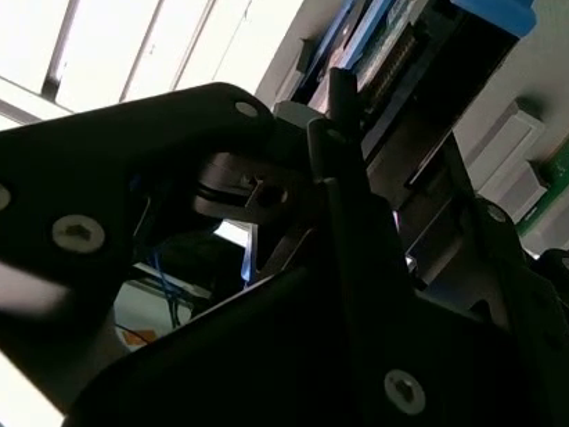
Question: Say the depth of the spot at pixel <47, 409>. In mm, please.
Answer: 67

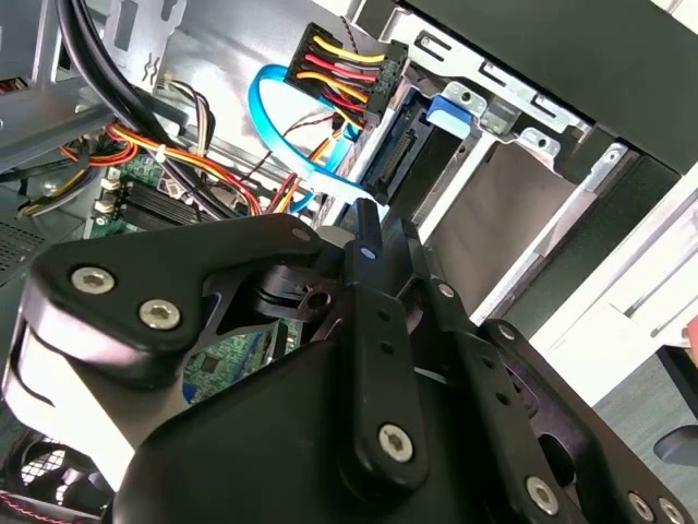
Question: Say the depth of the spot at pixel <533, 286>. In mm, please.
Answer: 181

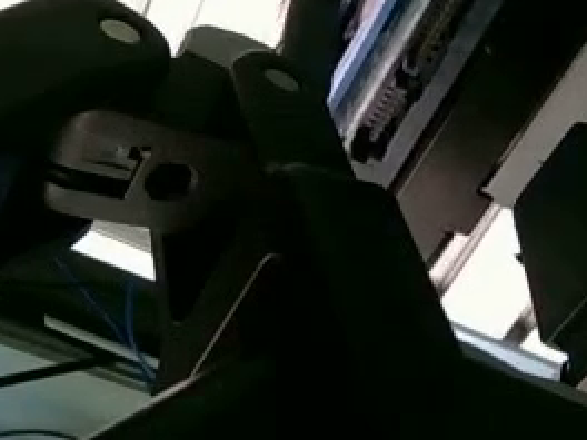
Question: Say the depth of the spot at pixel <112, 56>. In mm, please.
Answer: 102

